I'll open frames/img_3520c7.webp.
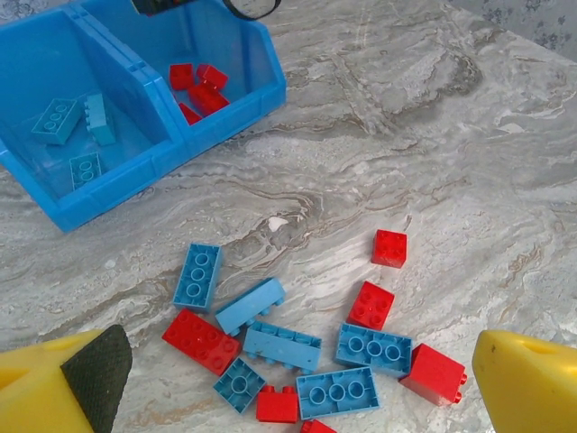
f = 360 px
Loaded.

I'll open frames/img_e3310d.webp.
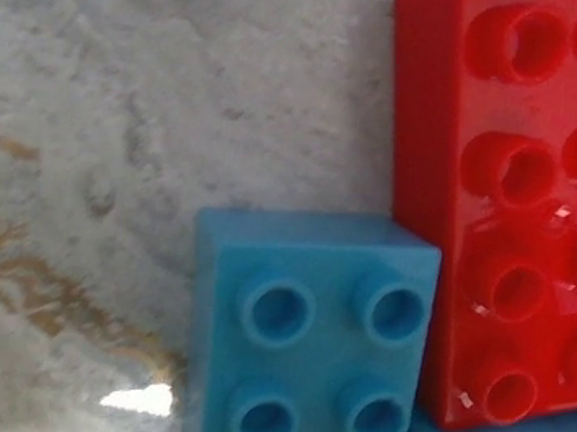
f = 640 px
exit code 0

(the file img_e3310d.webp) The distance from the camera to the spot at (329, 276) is 9 centimeters.
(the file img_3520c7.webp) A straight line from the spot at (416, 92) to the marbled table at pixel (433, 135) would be 9 centimeters long.
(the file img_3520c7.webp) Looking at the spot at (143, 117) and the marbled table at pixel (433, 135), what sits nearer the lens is the spot at (143, 117).
